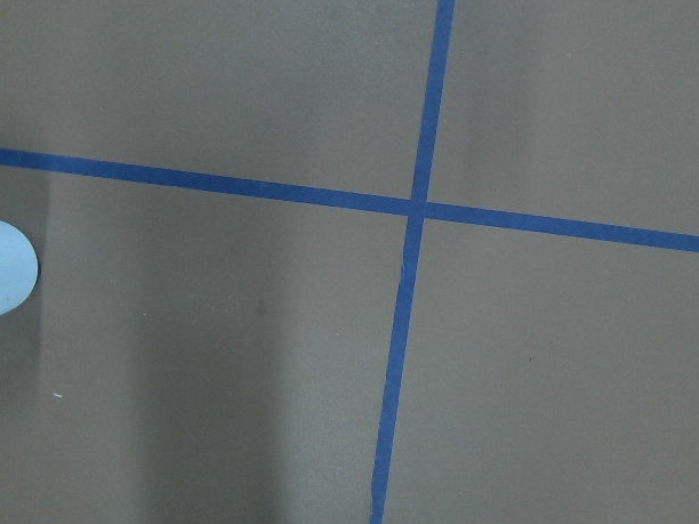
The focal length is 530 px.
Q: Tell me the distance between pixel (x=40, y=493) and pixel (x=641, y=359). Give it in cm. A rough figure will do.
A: 39 centimetres
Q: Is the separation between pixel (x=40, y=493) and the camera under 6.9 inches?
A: No
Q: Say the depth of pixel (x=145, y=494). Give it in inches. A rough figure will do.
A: 13 inches
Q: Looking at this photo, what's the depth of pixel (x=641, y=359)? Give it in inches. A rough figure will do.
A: 13 inches
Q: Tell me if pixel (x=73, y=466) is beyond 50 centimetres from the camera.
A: No
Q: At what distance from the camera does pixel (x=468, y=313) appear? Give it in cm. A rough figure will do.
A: 33 centimetres
